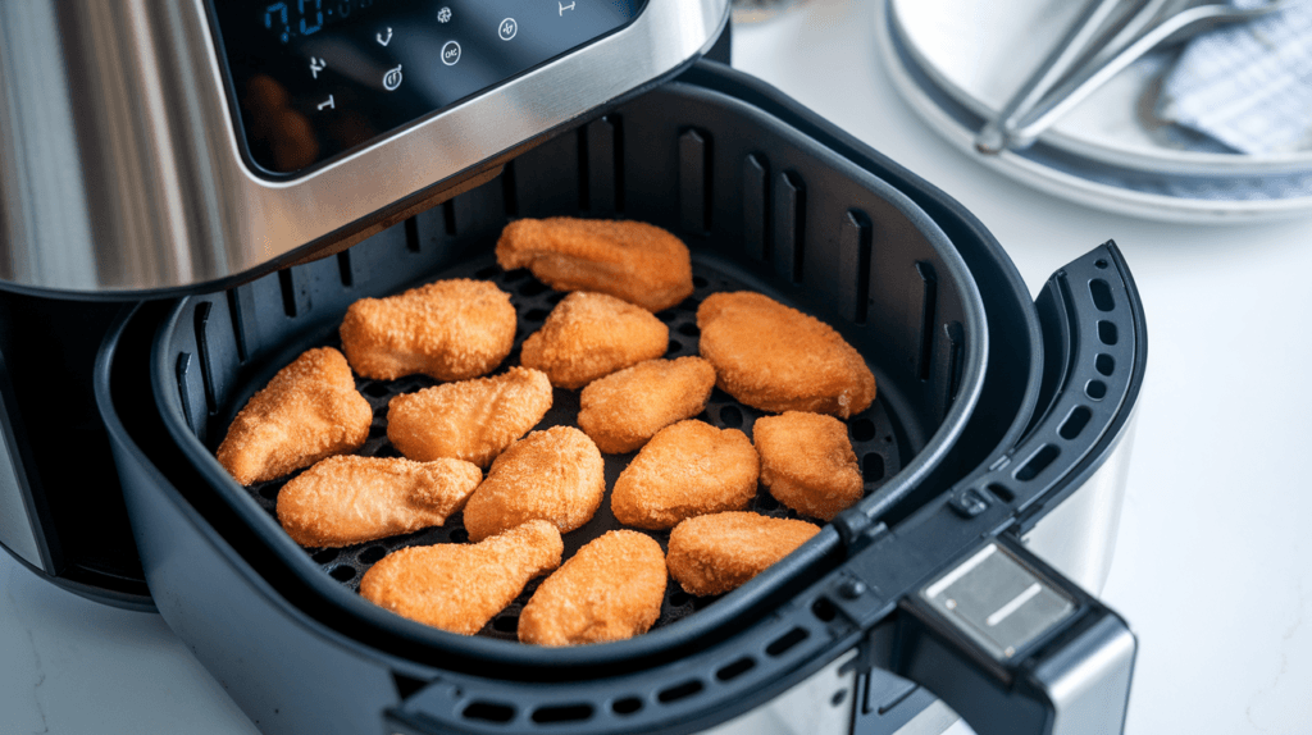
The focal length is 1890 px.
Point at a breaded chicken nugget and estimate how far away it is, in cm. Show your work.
Position in the image: (373, 498)
Endpoints: (278, 514), (481, 479)
Apparent span = √((481 - 278)² + (514 - 479)²) = 206 px
True span ≈ 5.7 cm
Distance = focal length × true span / apparent span = 1890 × 5.7 / 206 = 52.3 cm
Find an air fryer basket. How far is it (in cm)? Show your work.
Position in the image: (660, 183)
Endpoints: (155, 366), (955, 256)
Apparent span = √((955 - 155)² + (366 - 256)²) = 808 px
True span ≈ 24.8 cm
Distance = focal length × true span / apparent span = 1890 × 24.8 / 808 = 58.0 cm
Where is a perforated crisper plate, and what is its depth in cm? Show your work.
Position in the image: (563, 414)
Endpoints: (249, 488), (878, 403)
Apparent span = √((878 - 249)² + (488 - 403)²) = 635 px
True span ≈ 19.0 cm
Distance = focal length × true span / apparent span = 1890 × 19.0 / 635 = 56.6 cm
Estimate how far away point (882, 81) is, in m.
0.747
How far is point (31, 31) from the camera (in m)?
0.430
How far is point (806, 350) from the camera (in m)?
0.570
